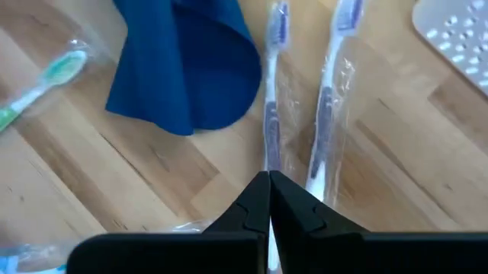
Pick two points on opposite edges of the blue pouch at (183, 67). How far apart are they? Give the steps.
Real size ≈ 9.9 cm
Opposite edges: (117, 67), (261, 67)
Size in the image = 261 − 117 = 144 px
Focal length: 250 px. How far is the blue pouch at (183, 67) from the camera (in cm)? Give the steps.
Distance from the camera = focal length × real size ÷ size in the image = 250 × 9.9 ÷ 144 = 17.2 cm
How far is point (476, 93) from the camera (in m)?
0.16
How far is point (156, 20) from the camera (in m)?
0.15
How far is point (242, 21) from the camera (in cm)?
15.7
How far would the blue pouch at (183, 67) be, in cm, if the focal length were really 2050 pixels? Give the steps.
Distance from the camera = focal length × real size ÷ size in the image = 2050 × 9.9 ÷ 144 = 140.9 cm
